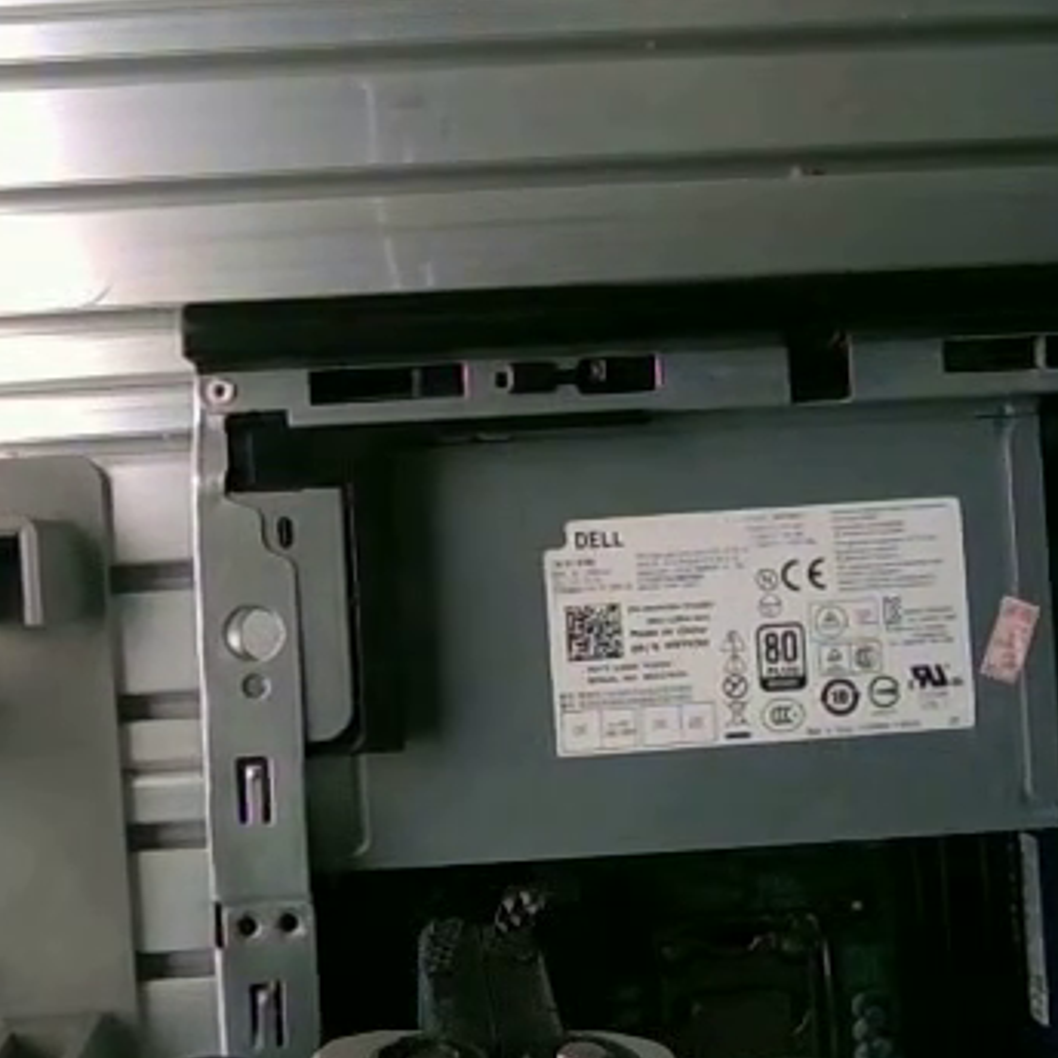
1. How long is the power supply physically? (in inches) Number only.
5.3
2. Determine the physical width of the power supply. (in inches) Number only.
3.2
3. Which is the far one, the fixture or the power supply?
fixture
